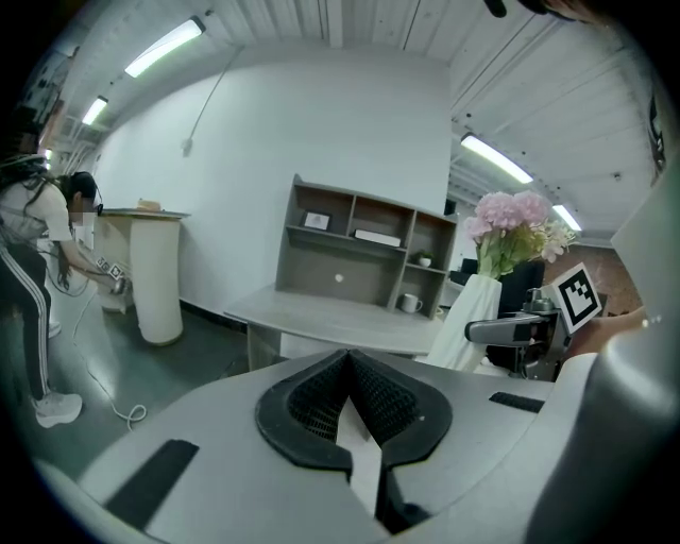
Input: Which one is farther, camera-wise: the surface at (275, 300) or the surface at (288, 284)?
A: the surface at (288, 284) B: the surface at (275, 300)
Output: A
Input: Which one is farther, camera-wise: the surface at (414, 210) or the surface at (459, 336)?
A: the surface at (414, 210) B: the surface at (459, 336)
Output: A
Input: Which one is farther, camera-wise: the surface at (363, 299) or the surface at (288, 205)?
A: the surface at (288, 205) B: the surface at (363, 299)
Output: B
Input: What's the distance to the surface at (456, 145) from the camera position?
A: 466.4 cm B: 95.4 cm C: 274.8 cm D: 161.9 cm
Output: D
